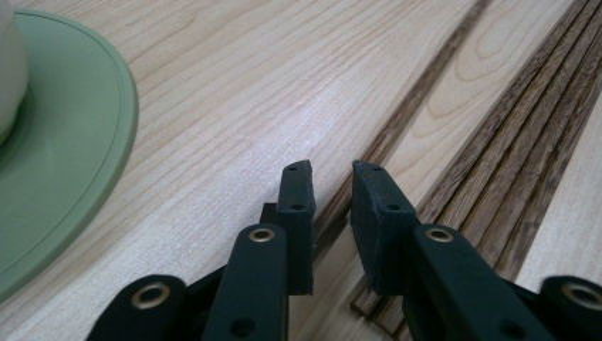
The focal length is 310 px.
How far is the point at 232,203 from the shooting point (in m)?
0.114

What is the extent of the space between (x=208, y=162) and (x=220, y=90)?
0.038 metres

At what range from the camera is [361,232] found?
0.086 metres

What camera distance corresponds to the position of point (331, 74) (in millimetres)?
148

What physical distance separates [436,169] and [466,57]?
0.073 meters

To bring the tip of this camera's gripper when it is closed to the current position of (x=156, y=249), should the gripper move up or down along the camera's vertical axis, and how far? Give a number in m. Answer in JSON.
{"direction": "down", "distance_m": 0.019}

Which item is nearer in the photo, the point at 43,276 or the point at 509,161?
the point at 43,276

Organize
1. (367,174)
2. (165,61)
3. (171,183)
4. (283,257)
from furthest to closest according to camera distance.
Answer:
1. (165,61)
2. (171,183)
3. (367,174)
4. (283,257)

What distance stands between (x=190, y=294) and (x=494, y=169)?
12.0 cm

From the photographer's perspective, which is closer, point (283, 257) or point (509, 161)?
point (283, 257)

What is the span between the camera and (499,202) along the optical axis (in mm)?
116

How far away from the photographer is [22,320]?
0.093 meters

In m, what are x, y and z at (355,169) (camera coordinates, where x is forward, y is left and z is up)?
(0.094, -0.016, 0.000)

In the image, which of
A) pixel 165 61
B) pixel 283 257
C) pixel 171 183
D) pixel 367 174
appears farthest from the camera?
pixel 165 61

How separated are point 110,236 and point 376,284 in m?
0.090

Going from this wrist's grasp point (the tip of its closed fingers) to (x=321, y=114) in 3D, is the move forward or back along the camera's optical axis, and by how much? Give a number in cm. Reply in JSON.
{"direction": "forward", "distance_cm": 2.2}

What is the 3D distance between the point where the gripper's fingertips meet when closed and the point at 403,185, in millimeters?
31

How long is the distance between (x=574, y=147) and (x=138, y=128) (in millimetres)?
185

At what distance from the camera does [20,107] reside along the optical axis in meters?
0.125

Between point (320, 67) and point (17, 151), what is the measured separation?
12.9cm

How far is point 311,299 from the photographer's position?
99mm

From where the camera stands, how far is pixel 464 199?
0.383 ft

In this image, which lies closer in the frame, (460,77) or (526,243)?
(526,243)

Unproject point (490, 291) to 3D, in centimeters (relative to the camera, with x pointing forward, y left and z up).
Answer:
(5.2, -3.2, -2.1)

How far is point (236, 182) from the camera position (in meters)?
0.118

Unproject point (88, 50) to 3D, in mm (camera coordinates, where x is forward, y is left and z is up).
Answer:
(143, 100, 56)

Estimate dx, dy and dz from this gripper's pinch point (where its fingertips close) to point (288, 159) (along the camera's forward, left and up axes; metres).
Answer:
(0.010, 0.015, 0.012)
